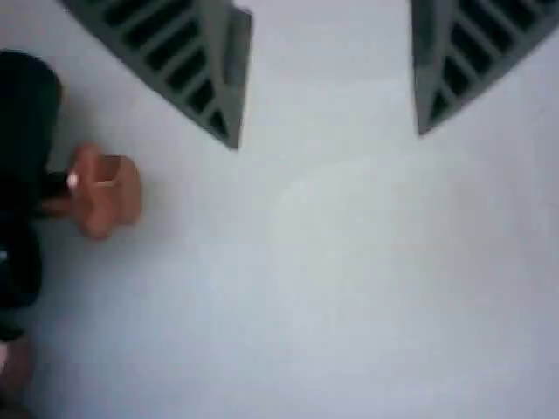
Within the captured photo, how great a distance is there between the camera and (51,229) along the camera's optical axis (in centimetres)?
19.6

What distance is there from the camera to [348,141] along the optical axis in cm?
18.4

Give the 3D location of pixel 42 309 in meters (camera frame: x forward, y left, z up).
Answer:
(0.200, 0.114, -0.053)

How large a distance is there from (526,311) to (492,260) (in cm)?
3.0

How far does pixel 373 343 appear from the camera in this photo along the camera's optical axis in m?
0.194

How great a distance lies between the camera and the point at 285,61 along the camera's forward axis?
0.594ft

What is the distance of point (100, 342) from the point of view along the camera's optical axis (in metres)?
0.201

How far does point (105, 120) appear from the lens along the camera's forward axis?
18.8cm

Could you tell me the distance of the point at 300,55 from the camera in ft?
0.592

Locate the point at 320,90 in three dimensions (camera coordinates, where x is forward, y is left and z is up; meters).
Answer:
(0.182, -0.023, 0.052)

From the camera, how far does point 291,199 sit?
7.42 inches

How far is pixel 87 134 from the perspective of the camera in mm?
190

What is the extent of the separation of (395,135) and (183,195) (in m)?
0.102

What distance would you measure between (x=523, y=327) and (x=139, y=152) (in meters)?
0.201

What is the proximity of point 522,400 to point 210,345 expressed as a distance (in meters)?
0.156

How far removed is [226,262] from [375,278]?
0.072 m

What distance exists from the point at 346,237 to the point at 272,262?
0.037m

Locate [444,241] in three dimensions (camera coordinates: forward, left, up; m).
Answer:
(0.187, -0.081, -0.017)
